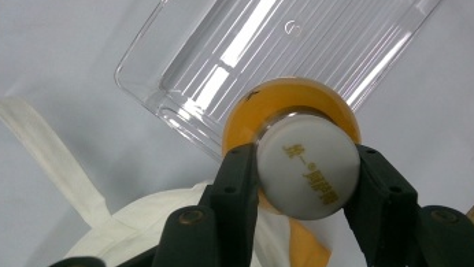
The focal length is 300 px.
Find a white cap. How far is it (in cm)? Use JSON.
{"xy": [307, 156], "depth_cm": 8.8}
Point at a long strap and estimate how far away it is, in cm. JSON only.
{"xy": [36, 134], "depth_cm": 23.9}
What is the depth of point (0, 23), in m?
0.279
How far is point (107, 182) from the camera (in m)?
0.305
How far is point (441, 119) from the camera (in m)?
0.299
